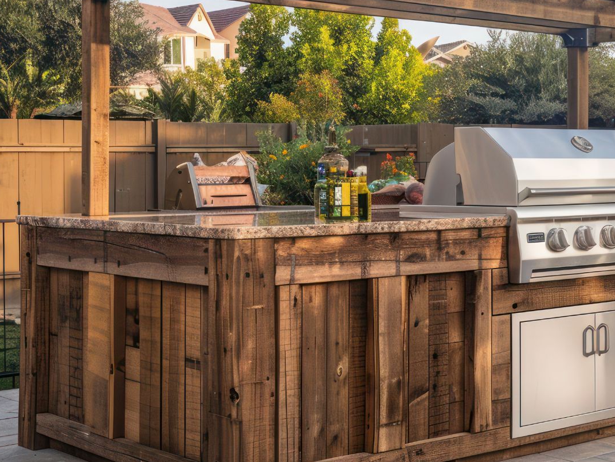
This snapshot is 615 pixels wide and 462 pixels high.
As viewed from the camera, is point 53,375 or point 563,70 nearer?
point 53,375

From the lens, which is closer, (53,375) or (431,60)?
(53,375)

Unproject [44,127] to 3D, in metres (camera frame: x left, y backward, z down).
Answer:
(2.50, -9.46, -0.99)

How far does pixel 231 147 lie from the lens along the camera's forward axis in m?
11.0

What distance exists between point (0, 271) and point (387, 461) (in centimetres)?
641

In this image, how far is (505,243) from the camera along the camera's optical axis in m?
3.91

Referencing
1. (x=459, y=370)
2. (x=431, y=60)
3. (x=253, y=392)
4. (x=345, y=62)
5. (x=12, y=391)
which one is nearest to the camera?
(x=253, y=392)

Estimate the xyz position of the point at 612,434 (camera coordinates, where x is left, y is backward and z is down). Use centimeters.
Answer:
(-141, -443, 94)

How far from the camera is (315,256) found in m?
3.40

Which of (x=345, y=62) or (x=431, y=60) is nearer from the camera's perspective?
(x=345, y=62)

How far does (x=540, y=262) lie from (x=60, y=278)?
203 cm

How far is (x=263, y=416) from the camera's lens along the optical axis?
3.29 metres

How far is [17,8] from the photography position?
15.6 metres

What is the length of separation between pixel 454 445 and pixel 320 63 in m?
27.1

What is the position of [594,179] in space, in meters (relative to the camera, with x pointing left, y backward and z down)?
(-1.23, -4.12, -0.22)

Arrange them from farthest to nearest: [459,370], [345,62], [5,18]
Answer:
1. [345,62]
2. [5,18]
3. [459,370]

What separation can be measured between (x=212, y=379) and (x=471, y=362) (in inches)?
43.4

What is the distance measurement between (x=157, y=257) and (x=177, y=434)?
65cm

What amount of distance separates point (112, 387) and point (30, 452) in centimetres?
70

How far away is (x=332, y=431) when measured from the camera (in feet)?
11.6

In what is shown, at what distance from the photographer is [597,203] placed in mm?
4153

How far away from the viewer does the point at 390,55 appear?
3365 cm

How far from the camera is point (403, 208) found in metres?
4.54
